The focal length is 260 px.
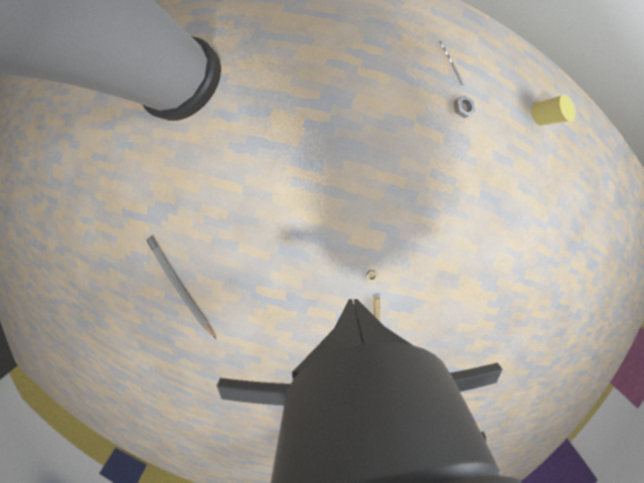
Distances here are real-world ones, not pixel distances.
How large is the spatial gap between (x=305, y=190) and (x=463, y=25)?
0.855 feet

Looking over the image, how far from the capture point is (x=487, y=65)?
0.647 ft

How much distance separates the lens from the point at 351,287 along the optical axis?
0.254 meters

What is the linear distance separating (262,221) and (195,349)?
0.604 feet

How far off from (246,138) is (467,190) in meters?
0.221

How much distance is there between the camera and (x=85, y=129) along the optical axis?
0.210 metres

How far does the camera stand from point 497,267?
250 mm

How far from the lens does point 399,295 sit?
0.840ft

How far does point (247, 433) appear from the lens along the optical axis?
313 millimetres

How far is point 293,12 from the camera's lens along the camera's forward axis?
0.619ft

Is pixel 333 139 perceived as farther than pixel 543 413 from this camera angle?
No

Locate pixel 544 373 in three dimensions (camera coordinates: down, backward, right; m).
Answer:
(0.234, -0.298, 0.394)

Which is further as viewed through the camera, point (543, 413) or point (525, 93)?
point (543, 413)

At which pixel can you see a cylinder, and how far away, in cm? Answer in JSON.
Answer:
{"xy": [552, 111], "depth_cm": 17.2}

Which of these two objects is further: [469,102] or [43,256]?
[43,256]

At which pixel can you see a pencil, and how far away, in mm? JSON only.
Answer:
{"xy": [178, 285], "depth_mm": 247}

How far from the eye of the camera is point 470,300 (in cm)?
25.9

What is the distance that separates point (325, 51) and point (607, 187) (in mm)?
452

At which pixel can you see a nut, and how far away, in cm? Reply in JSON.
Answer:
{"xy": [371, 272], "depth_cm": 24.5}

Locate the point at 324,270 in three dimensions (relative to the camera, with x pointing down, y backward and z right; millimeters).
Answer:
(28, -250, 2)
